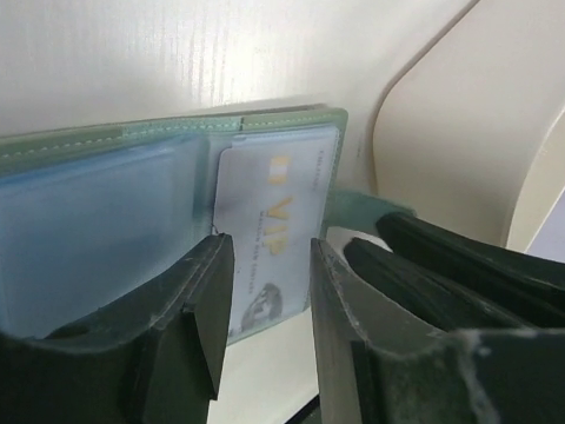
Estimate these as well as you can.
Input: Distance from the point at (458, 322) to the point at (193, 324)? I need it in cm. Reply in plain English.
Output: A string stretched from the point at (193, 324) to the point at (458, 322) would measure 11.0 cm.
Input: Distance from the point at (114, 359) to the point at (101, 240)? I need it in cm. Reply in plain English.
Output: A string stretched from the point at (101, 240) to the point at (114, 359) would measure 8.1 cm.
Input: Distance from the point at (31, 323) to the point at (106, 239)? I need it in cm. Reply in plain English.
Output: A string stretched from the point at (106, 239) to the point at (31, 323) would measure 2.8 cm.
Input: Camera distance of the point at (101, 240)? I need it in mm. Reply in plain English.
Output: The point at (101, 240) sits 127 mm from the camera.
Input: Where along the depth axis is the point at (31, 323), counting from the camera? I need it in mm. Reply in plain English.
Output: From the viewpoint of this photo, the point at (31, 323) is 121 mm away.
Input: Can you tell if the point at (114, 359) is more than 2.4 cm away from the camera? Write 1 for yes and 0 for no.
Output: 1
